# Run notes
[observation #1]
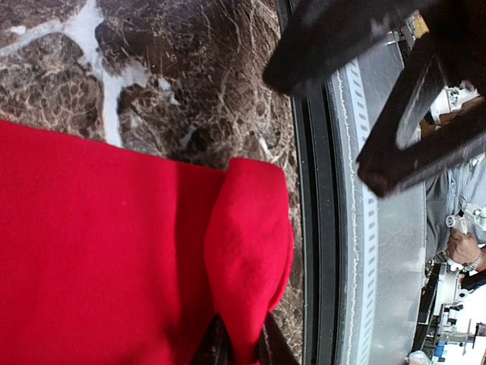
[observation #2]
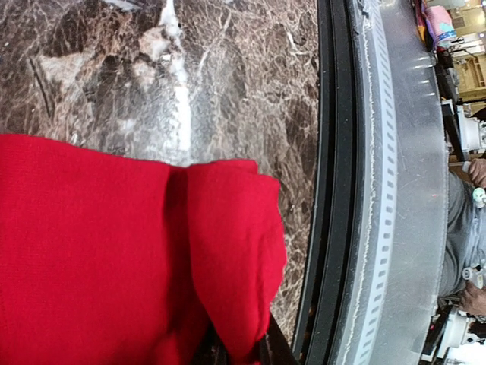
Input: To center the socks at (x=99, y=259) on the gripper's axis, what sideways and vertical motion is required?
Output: Left by 1.6 inches; up by 1.5 inches
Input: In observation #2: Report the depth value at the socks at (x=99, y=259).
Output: 2.5 inches
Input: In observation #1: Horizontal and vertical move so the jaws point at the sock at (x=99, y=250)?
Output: Left by 1.6 inches; up by 1.6 inches
